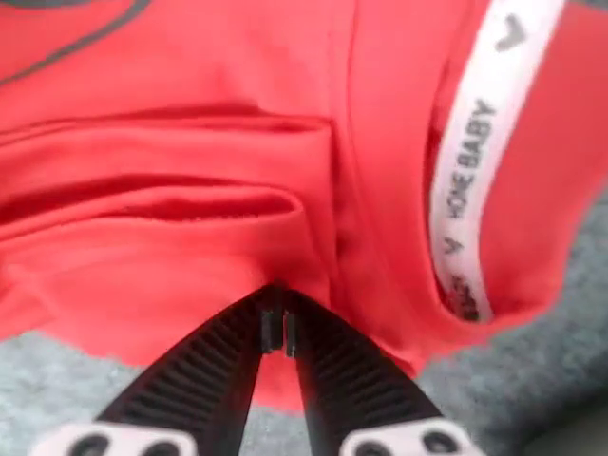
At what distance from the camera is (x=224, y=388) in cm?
9.0

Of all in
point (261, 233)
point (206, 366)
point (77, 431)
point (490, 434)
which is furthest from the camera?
point (490, 434)

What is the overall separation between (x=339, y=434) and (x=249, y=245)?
5.7cm

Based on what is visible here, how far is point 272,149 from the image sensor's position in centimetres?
10.6

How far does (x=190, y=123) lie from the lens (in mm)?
105

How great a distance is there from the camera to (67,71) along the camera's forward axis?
10.0 cm

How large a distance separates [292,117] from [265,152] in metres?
0.011

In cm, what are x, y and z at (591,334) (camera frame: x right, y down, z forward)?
(8.5, 3.3, 13.2)

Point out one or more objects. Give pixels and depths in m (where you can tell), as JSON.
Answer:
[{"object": "red shirt", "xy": [190, 142], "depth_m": 0.106}, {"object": "collar label", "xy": [470, 180]}]

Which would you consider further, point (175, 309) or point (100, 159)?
point (175, 309)

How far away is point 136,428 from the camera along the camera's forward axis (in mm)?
74

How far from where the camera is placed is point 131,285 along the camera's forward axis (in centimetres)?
12.7

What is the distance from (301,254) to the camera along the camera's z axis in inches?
4.74

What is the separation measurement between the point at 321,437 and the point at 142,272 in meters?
0.072

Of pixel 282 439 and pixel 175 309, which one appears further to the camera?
pixel 282 439

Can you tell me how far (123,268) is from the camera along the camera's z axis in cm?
12.5

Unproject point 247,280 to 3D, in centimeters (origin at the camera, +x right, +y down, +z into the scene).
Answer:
(-2.0, 1.5, 12.6)

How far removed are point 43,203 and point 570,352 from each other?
16.3 cm
